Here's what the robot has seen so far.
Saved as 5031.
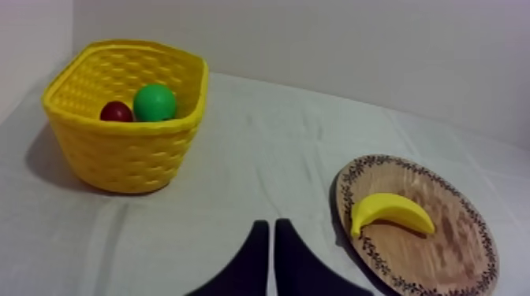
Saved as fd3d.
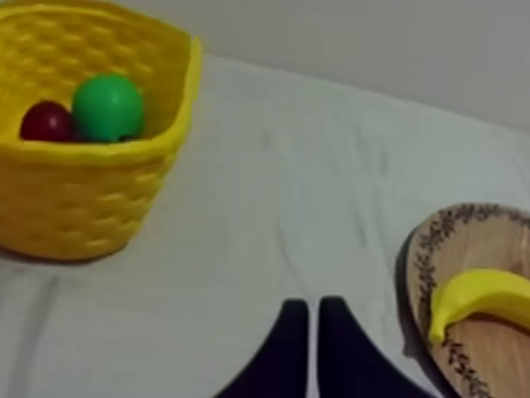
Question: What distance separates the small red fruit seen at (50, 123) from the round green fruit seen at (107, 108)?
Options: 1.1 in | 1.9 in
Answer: 1.9 in

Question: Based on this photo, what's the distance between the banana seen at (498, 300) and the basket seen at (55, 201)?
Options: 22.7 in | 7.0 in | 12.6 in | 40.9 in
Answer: 12.6 in

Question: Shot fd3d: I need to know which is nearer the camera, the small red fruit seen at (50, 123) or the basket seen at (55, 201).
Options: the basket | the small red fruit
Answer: the basket

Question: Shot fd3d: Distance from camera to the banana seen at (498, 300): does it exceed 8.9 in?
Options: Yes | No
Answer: Yes

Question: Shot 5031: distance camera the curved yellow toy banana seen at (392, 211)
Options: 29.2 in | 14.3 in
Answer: 14.3 in

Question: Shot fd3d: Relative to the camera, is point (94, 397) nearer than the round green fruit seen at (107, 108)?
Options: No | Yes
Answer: Yes

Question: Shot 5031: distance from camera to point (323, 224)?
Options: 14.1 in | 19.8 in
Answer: 14.1 in

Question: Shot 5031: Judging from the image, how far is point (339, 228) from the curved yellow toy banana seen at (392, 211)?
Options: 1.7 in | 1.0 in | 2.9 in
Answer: 2.9 in

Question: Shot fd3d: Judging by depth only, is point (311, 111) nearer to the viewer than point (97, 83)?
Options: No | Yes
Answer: No

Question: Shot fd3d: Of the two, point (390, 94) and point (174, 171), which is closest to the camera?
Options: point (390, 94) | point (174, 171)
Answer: point (174, 171)

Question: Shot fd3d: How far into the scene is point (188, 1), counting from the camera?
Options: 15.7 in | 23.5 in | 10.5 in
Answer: 23.5 in

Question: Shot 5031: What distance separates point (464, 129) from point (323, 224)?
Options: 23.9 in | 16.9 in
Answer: 23.9 in

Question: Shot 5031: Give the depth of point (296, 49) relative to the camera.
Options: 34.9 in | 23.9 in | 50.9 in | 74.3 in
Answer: 23.9 in

